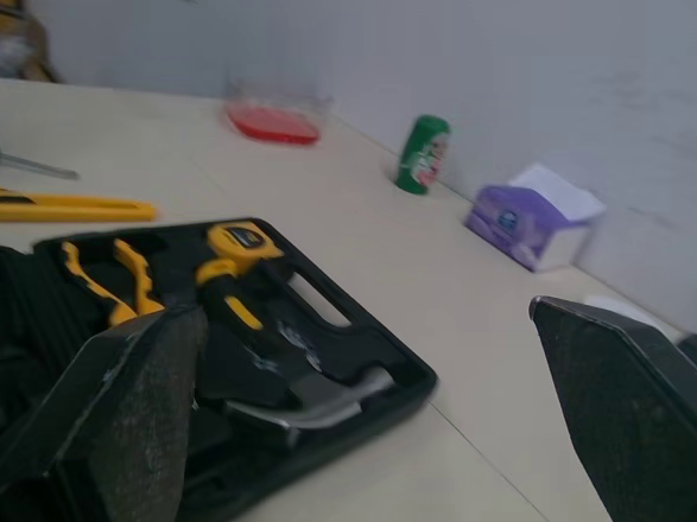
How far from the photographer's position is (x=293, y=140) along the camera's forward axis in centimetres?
72.4

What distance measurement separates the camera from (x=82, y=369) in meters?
0.065

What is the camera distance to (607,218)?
1.967ft

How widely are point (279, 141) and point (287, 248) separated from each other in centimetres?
36.6

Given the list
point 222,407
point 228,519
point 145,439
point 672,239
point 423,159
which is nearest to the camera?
point 145,439

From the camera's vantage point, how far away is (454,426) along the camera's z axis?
1.033ft

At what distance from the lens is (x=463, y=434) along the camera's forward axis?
1.016 feet

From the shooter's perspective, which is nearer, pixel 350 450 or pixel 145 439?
pixel 145 439

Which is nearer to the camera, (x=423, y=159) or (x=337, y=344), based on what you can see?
(x=337, y=344)

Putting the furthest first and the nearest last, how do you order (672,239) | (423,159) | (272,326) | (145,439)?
(423,159) > (672,239) > (272,326) > (145,439)

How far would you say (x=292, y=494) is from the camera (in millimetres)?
238

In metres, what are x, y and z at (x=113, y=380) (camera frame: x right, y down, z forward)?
(-0.032, 0.016, 0.063)

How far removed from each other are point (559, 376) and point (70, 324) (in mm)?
262

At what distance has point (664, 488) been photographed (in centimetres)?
6.2

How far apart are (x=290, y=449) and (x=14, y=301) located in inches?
7.20

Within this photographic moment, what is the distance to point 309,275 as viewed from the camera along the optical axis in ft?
1.234

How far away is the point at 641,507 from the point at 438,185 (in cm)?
71.5

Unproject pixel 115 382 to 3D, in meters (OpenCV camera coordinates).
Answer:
(-0.032, 0.017, 0.063)

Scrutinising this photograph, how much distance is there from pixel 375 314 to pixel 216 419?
0.187 m

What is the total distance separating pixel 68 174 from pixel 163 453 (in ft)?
1.535

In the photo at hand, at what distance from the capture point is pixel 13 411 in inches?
8.65

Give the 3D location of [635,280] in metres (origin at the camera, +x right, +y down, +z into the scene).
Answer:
(0.358, 0.025, 0.583)

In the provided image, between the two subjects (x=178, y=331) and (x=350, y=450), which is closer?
(x=178, y=331)
